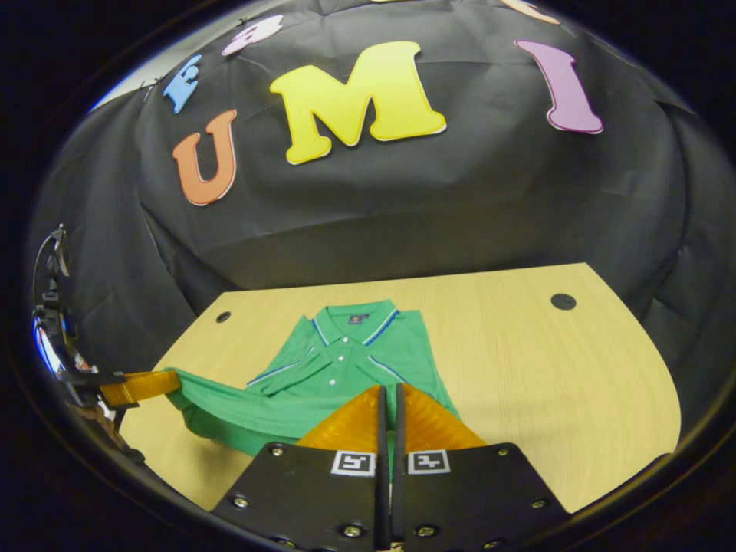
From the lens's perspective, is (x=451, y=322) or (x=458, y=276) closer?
(x=451, y=322)

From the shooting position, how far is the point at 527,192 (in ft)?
1.326

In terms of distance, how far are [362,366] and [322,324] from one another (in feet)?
0.498

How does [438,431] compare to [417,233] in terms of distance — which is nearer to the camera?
[438,431]

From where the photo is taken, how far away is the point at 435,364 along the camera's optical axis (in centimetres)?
34.7

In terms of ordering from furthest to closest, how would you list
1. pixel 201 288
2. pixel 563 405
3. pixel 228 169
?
pixel 201 288 → pixel 228 169 → pixel 563 405

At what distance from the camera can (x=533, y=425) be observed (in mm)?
199

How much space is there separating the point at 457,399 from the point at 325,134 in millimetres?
613

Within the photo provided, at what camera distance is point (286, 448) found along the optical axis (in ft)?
0.211

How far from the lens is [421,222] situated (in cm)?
50.9

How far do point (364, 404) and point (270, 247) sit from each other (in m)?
0.617

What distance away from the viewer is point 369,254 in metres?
0.588

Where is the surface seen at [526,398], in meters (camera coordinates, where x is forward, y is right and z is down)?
(0.240, 0.210, 0.188)

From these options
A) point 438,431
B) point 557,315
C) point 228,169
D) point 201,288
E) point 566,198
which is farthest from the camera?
point 201,288

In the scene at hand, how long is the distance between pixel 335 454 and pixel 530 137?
58.0 centimetres

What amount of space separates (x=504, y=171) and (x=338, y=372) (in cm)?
53.2

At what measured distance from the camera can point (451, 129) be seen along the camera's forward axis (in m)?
0.383

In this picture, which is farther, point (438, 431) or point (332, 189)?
point (332, 189)

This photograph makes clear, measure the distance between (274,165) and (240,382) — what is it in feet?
1.804

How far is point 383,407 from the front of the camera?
10.9 cm

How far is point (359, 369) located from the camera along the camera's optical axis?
37.2cm

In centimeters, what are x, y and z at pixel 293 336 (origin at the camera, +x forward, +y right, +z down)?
(47.5, -15.6, 14.0)

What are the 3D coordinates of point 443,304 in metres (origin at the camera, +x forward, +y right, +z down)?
(0.473, 0.151, 0.066)
